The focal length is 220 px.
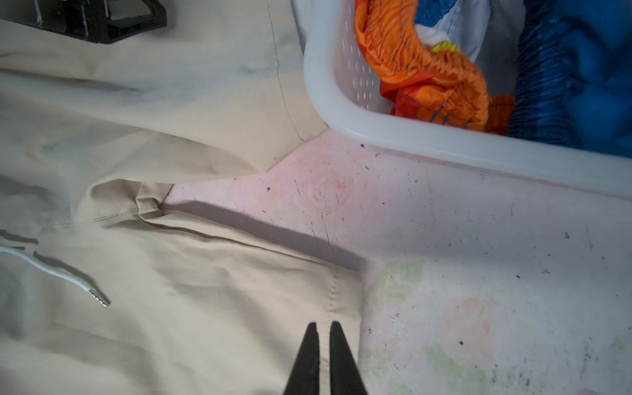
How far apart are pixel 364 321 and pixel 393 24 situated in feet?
0.625

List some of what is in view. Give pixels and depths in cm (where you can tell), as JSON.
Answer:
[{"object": "white basket", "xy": [341, 113], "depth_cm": 10.1}, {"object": "white cord", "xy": [68, 276]}, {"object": "rainbow-striped shorts", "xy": [444, 75], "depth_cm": 11.0}]

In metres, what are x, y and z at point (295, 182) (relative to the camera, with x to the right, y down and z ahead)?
(-0.023, -0.018, 0.209)

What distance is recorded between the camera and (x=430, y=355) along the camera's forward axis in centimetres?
17.6

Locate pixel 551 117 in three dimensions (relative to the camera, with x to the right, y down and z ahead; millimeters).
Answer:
(135, -48, 130)

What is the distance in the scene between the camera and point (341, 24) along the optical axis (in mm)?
111

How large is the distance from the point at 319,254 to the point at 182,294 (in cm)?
12.3

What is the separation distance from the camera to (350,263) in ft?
0.633

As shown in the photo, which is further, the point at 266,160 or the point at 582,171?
the point at 266,160

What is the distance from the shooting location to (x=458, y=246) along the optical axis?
18.6 cm

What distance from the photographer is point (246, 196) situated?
21.2cm

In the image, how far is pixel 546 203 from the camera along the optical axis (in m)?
0.183

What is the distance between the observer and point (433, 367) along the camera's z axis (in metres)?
0.175

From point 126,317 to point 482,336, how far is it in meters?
0.310

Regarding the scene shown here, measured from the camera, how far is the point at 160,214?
213 mm

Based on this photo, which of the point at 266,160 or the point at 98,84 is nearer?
the point at 266,160

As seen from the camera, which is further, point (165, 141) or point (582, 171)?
point (165, 141)

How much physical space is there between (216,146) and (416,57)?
0.172 m
